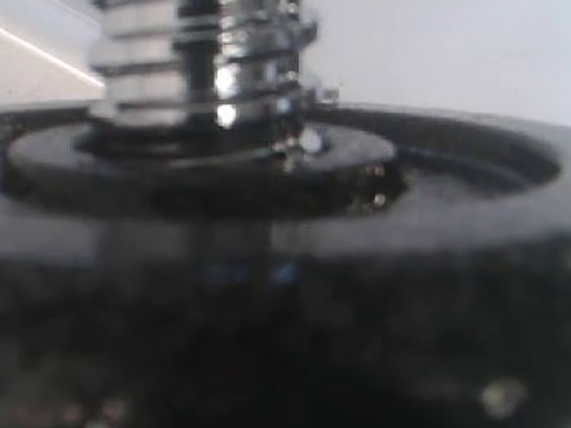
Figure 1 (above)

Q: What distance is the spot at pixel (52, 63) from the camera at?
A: Its depth is about 198 millimetres.
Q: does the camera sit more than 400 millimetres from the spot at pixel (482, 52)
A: no
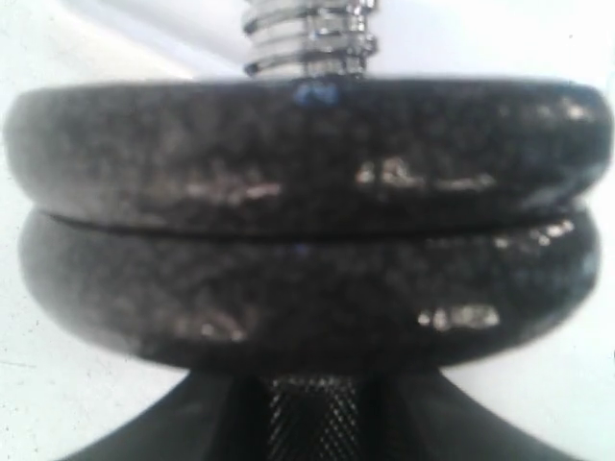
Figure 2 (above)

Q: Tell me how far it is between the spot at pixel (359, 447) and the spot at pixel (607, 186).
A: Somewhere around 211 millimetres.
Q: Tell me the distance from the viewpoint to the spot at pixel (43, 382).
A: That's 155 millimetres.
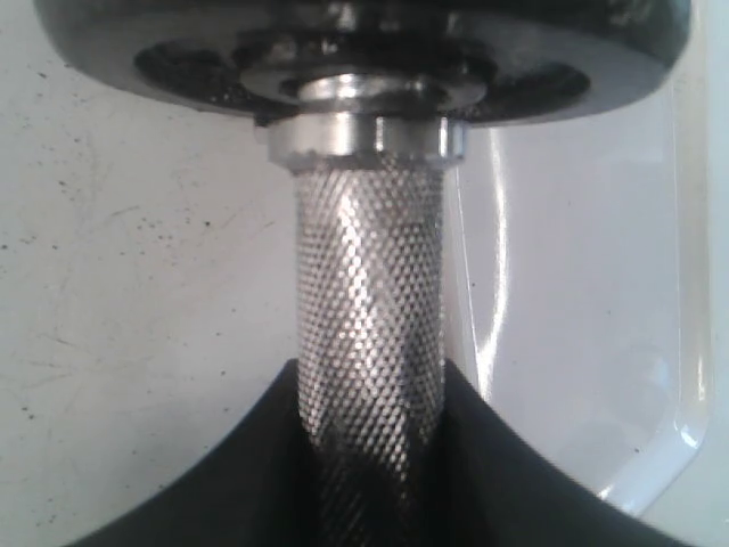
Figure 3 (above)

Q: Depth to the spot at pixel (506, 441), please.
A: 80 millimetres from the camera.
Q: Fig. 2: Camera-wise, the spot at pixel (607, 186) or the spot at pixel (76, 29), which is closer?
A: The spot at pixel (76, 29).
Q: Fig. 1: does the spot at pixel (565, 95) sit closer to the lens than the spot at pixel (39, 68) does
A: no
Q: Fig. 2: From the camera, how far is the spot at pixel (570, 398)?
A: The depth is 205 millimetres.
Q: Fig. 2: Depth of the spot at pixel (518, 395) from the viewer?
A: Somewhere near 200 millimetres.
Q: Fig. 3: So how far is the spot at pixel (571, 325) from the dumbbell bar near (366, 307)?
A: I'd say 172 millimetres.
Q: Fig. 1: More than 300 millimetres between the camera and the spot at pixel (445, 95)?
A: no
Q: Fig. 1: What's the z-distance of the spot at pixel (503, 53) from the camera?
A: Its depth is about 257 millimetres.
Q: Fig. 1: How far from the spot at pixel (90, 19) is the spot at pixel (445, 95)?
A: My estimate is 105 millimetres.
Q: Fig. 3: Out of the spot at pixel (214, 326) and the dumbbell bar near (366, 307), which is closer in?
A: The dumbbell bar near (366, 307), by the look of it.
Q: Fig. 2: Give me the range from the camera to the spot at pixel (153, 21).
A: 198 millimetres, roughly.
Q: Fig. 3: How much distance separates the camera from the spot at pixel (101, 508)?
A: Estimated at 115 millimetres.
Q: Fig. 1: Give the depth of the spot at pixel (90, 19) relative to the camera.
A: Its depth is about 205 millimetres.
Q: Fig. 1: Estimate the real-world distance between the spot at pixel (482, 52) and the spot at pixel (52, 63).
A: 130 millimetres
